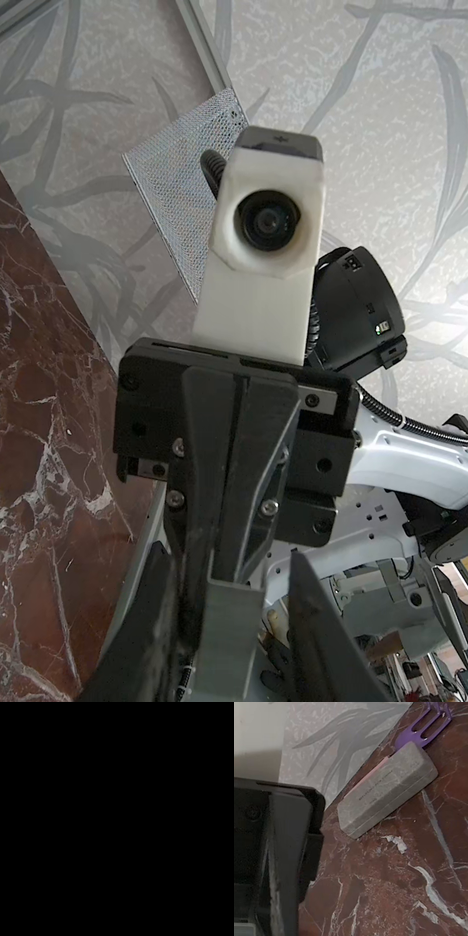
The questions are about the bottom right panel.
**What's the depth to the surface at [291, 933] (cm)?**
9.2

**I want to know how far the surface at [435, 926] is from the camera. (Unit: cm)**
38.5

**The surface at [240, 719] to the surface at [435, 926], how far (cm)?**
32.2

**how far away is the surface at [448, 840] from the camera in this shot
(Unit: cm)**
42.9

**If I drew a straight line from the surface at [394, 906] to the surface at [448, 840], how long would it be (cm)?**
10.0

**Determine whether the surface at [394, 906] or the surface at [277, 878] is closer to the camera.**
surface at [277, 878]

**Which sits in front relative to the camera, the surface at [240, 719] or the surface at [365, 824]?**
surface at [240, 719]

